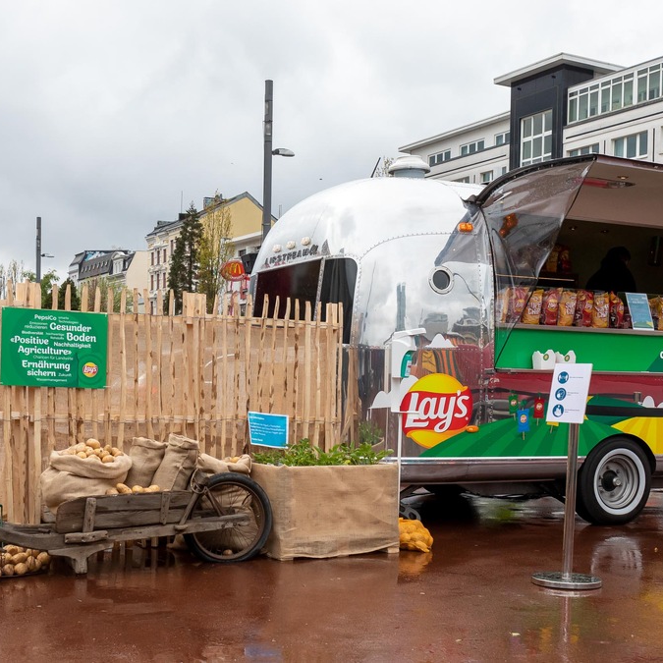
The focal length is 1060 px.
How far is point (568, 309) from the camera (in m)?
10.188
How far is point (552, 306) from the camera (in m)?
10.070
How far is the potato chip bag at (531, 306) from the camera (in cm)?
996.9
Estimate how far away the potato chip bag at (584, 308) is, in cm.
1032.8
